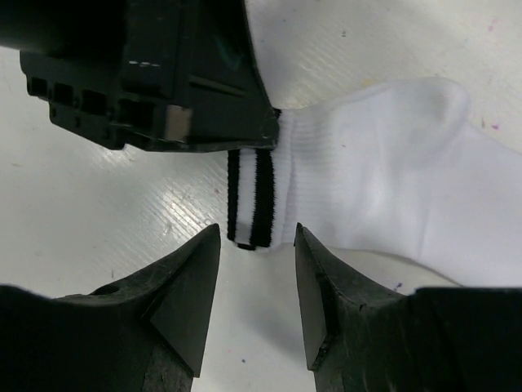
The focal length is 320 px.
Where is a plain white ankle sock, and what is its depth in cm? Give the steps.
Location: (383, 167)
Edges: (375, 250), (377, 86)
Size in the image = √((377 − 375)² + (250 − 86)²) = 164 px
Real size ≈ 9.2 cm
Depth = focal length × real size / size in the image = 320 × 9.2 / 164 = 18.0 cm
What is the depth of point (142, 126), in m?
0.09
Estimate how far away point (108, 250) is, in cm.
19.4
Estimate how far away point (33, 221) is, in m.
0.20
